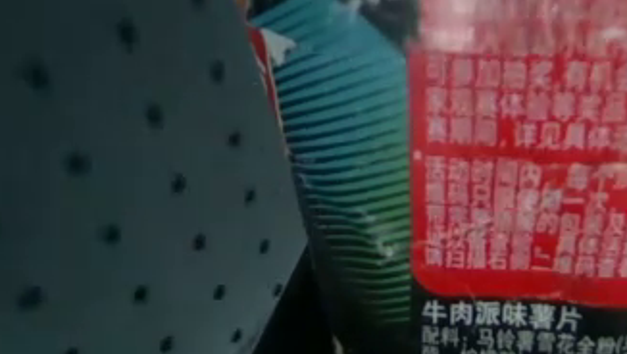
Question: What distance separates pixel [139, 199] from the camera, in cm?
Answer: Around 17.7 centimetres.

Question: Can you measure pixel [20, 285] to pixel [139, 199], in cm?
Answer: About 3.5 centimetres, straight-line.

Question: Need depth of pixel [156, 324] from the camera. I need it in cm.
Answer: It's 19.7 centimetres away.

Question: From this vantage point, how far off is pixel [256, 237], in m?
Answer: About 0.222 metres.

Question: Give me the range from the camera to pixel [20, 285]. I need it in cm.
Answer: That's 15.5 centimetres.

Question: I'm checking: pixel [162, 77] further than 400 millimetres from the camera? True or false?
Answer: false

